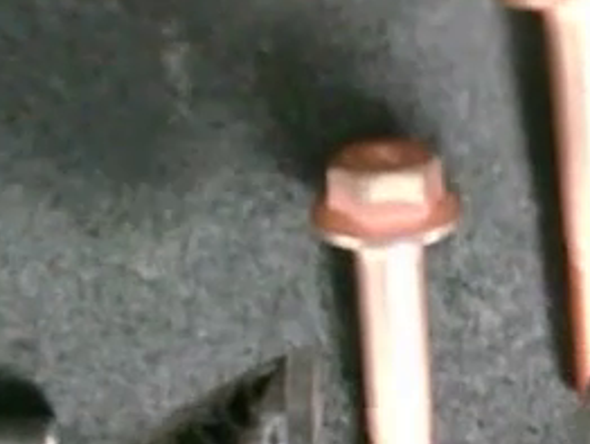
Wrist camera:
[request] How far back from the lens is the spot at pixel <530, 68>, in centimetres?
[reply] 14.0 centimetres
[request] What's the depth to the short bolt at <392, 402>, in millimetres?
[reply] 151 millimetres
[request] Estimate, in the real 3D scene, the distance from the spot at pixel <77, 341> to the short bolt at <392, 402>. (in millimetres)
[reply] 50 millimetres
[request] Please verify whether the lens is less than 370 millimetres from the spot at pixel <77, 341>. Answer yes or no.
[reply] yes
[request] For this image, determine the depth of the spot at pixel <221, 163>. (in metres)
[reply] 0.149 metres
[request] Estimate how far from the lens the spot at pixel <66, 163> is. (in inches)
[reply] 6.0 inches
